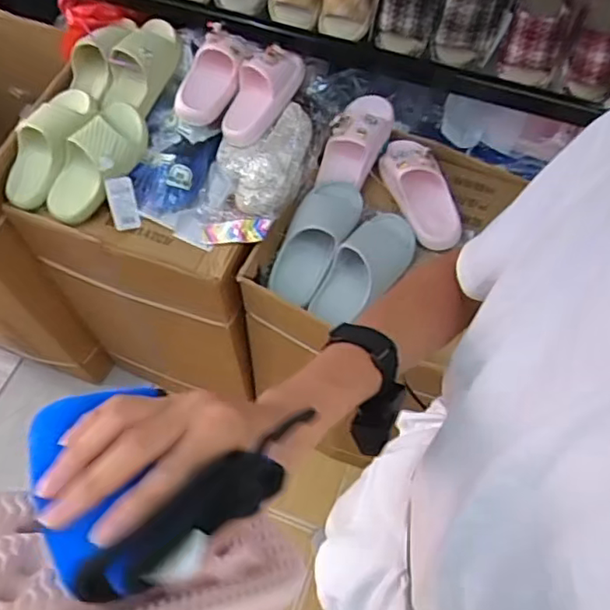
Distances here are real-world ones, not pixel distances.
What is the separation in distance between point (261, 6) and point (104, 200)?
18.47 inches

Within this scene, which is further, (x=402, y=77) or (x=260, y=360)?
(x=260, y=360)

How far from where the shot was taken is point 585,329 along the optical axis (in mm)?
329

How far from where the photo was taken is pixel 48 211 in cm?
107.7

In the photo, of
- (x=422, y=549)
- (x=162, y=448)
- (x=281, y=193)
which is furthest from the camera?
(x=281, y=193)

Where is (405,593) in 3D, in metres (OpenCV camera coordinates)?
(0.088, 0.251, 0.519)

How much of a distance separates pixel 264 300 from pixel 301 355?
17.7 cm

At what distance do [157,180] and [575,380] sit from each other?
889 millimetres

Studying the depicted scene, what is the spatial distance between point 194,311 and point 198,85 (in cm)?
41.1

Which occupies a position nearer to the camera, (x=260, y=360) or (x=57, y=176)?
(x=57, y=176)

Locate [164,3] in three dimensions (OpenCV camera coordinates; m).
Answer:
(-0.262, -0.562, 1.111)

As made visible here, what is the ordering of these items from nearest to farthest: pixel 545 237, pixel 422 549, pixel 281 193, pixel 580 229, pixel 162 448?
pixel 162 448 < pixel 580 229 < pixel 545 237 < pixel 422 549 < pixel 281 193

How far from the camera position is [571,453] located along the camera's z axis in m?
0.310

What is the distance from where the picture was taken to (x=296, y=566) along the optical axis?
365mm

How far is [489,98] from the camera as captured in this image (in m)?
1.018

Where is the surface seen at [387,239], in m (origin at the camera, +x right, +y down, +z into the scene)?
(0.147, -0.118, 1.070)

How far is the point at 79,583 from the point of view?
0.260 metres

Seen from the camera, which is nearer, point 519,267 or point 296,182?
point 519,267

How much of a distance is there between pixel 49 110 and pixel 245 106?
0.342 m

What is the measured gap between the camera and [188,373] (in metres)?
1.548

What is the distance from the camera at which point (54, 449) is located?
1.066 ft

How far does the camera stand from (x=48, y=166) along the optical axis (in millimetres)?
1047

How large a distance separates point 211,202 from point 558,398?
84.1cm
